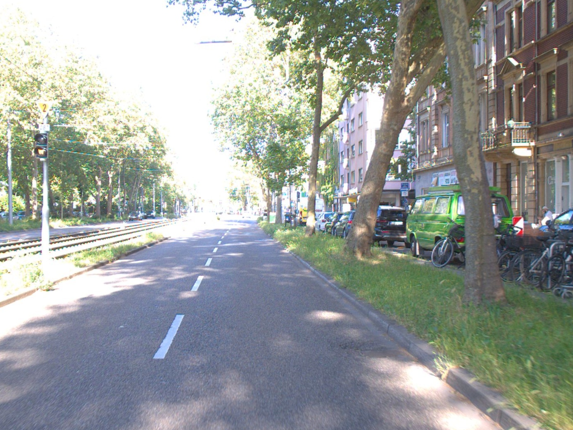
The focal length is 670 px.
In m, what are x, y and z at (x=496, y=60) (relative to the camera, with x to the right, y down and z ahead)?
(10.86, -7.64, 35.13)

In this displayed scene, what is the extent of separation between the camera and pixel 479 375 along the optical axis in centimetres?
576

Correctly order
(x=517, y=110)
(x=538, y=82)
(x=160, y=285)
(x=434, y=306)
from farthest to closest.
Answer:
(x=517, y=110) > (x=538, y=82) > (x=160, y=285) > (x=434, y=306)

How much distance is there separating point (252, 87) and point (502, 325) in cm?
4428

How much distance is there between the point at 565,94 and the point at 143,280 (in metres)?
21.1

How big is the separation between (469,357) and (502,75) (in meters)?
29.7

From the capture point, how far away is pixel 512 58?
1281 inches

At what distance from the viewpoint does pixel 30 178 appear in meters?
72.4

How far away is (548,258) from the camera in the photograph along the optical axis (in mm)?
12526

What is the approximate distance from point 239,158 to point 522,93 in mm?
44000

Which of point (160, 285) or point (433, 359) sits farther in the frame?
point (160, 285)

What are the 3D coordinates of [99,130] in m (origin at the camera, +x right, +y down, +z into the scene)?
(-18.70, -8.00, 65.74)

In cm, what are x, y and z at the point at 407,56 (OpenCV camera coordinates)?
(328, -409, 1823)

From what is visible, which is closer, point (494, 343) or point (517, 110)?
point (494, 343)

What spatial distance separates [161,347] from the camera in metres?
7.46

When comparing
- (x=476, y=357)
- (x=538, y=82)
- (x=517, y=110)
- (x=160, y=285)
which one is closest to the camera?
(x=476, y=357)

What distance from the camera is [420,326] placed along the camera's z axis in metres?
8.23

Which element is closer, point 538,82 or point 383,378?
point 383,378

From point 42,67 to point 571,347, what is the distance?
5351 centimetres

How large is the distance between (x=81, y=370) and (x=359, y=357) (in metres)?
2.93

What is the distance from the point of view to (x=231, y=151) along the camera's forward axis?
7092 centimetres

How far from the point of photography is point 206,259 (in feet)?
67.0

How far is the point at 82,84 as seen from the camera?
58.5 m
